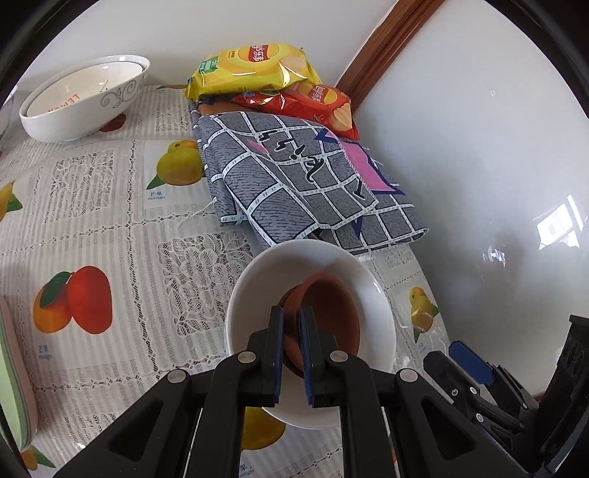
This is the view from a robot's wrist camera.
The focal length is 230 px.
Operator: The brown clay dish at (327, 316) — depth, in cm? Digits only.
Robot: 16
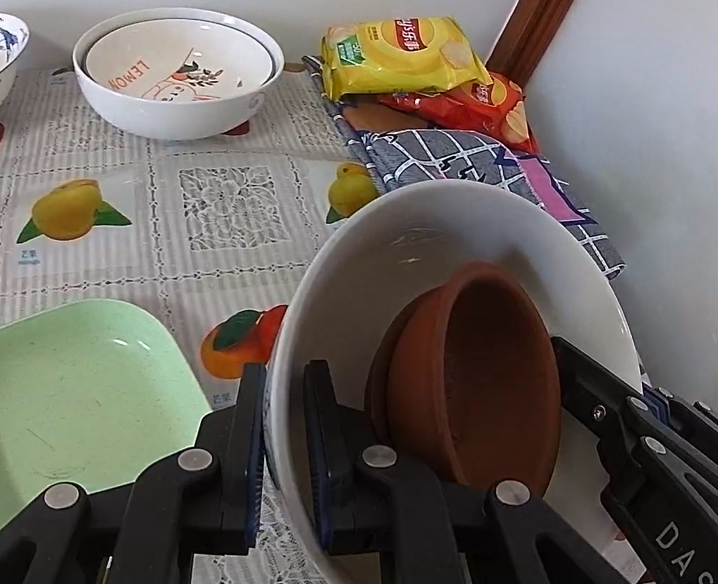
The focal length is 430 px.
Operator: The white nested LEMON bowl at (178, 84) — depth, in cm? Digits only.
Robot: 37
